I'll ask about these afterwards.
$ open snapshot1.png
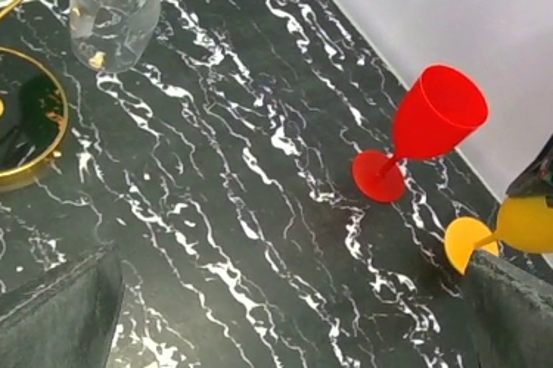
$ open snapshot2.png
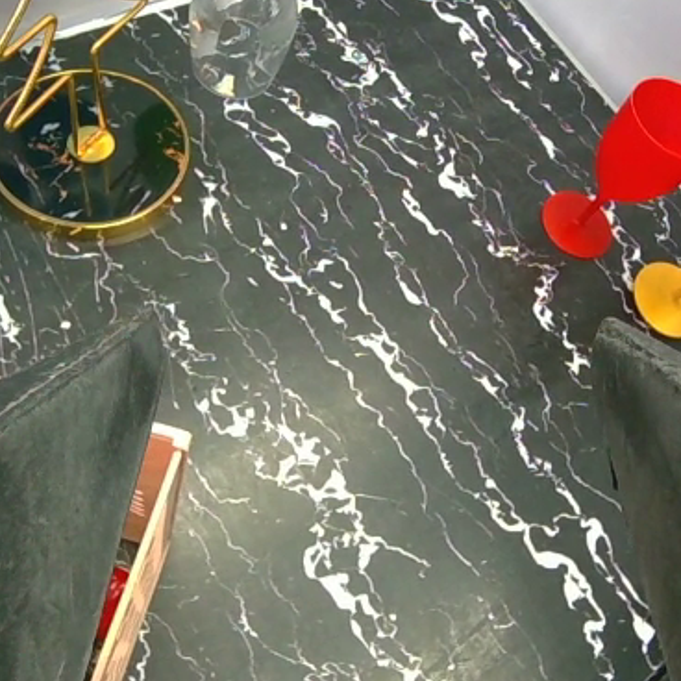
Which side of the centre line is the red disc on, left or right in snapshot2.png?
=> right
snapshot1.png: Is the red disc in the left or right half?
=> right
